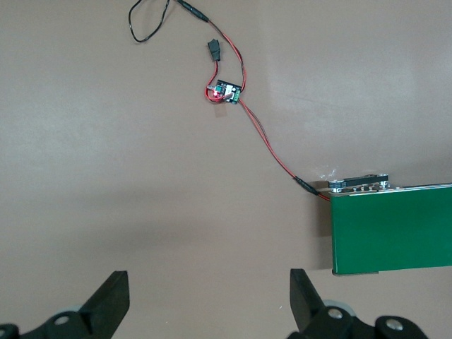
What is the remaining forward travel for the fingers to reach the small circuit board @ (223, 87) in inches?
=> About 15.0 inches
What translation, sideways and vertical only, points the jaws at the small circuit board in inches?
=> Right by 0.0 inches / up by 7.6 inches
